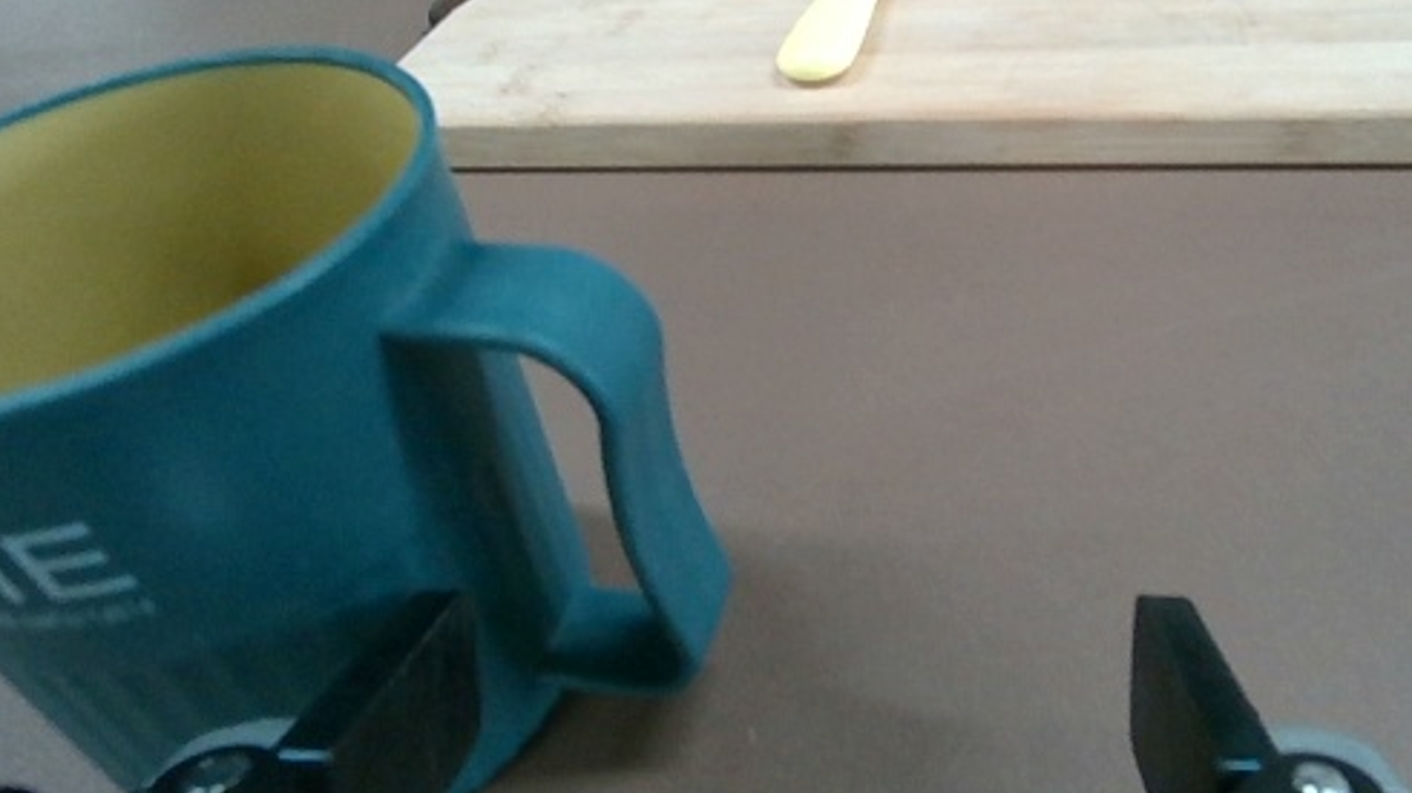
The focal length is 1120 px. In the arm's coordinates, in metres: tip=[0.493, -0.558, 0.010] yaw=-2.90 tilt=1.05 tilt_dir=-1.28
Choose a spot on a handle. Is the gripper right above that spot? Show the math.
Handle: at (631, 642)
Going straight down, the gripper lands at: (819, 723)
Gap right in the picture ≈ -0.026 m
Gap up in the picture ≈ 0.003 m
Picture right, in the arm's axes = (cos(yaw), sin(yaw)) = (cos(-2.90), sin(-2.90)) = (-0.971, -0.239)
Picture up, in the arm's axes = (-sin(yaw), cos(yaw)) = (0.239, -0.971)
Move = gap right × picture right + gap up × picture up = -0.026 × (-0.971, -0.239) + 0.003 × (0.239, -0.971) = (0.026, 0.003) m
Target = tip + move = (0.493, -0.558) + (0.026, 0.003) = (0.519, -0.555) m
Distance to move = √(0.026² + 0.003²) = 0.026 m
Lined up (within 0.02 m)? 0.026 ≥ 0.02, so no
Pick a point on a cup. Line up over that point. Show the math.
Cup: at (243, 420)
Going straight down, the gripper lands at: (819, 723)
Gap right in the picture ≈ -0.046 m
Gap up in the picture ≈ -0.018 m (as if seen from straight overhead; perspective puts the point's pixel above the landing spot)
Picture right, in the arm's axes = (cos(yaw), sin(yaw)) = (cos(-2.90), sin(-2.90)) = (-0.971, -0.239)
Picture up, in the arm's axes = (-sin(yaw), cos(yaw)) = (0.239, -0.971)
Move = gap right × picture right + gap up × picture up = -0.046 × (-0.971, -0.239) + (-0.018) × (0.239, -0.971) = (0.040, 0.028) m
Target = tip + move = (0.493, -0.558) + (0.040, 0.028) = (0.533, -0.530) m
Distance to move = √(0.040² + 0.028²) = 0.049 m
Lined up before the move (within 0.02 m)? 0.049 ≥ 0.02, so no
